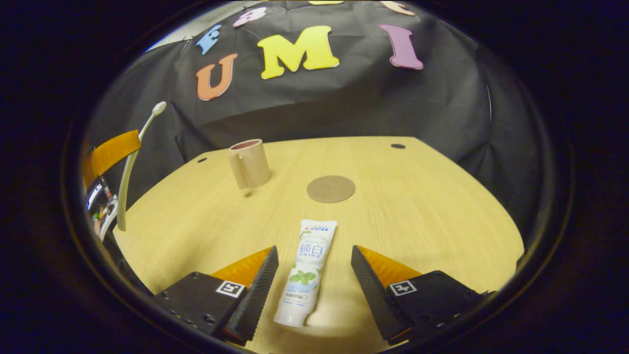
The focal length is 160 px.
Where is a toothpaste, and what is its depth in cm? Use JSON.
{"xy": [304, 285], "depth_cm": 12.1}
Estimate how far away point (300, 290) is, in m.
0.115
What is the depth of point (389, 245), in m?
0.173
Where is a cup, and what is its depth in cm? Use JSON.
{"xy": [247, 158], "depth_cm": 30.5}
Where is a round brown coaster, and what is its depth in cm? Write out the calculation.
Position in the image: (330, 188)
Edges: (306, 189), (355, 189)
Span in pixels = 355 - 306 = 49 px
Physical span ≈ 9.6 cm
Depth = focal length * physical span / span in pixels = 160 * 9.6 / 49 = 31.3 cm
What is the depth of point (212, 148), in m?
0.801
